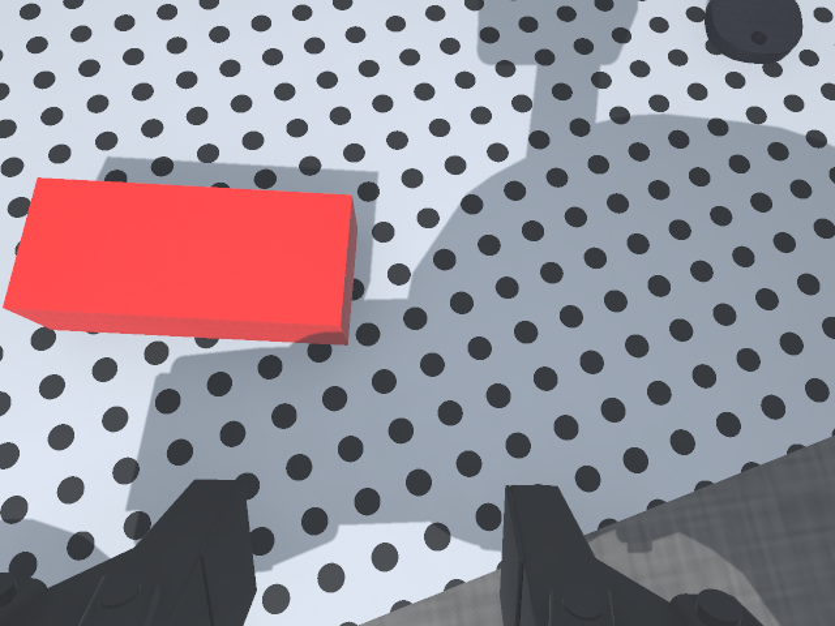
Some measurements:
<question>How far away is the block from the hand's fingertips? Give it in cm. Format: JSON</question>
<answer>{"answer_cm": 5.9}</answer>
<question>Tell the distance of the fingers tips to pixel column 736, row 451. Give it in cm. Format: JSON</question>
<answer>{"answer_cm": 7.2}</answer>
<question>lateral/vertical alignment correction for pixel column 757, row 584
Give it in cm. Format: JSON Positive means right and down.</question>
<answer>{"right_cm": 6.9, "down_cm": 1.6}</answer>
